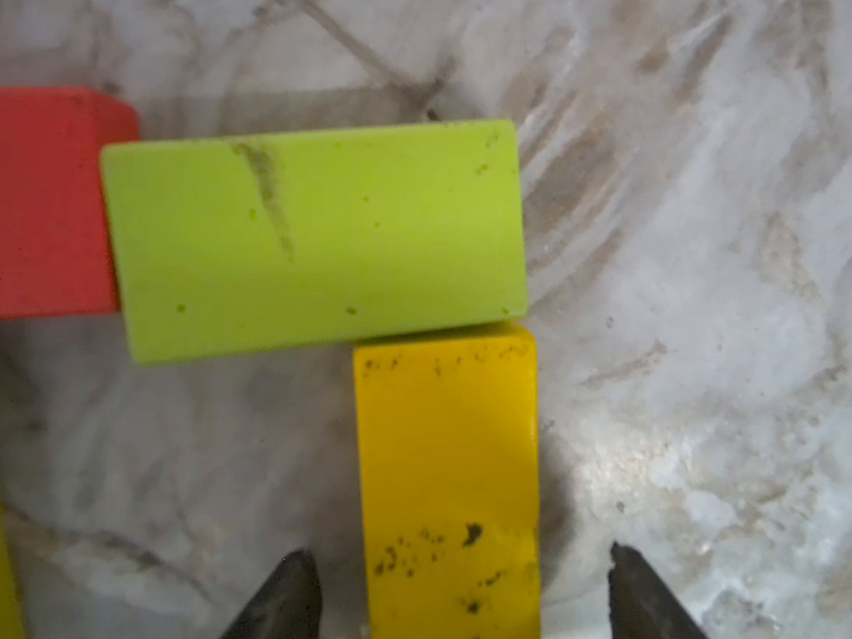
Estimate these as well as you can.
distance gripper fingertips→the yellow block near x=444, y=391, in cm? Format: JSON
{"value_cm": 3.6}
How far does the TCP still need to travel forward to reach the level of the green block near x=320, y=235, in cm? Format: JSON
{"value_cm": 1.2}
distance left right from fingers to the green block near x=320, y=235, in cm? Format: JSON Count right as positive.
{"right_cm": -2.2}
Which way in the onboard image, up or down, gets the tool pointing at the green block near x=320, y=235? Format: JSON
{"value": "up"}
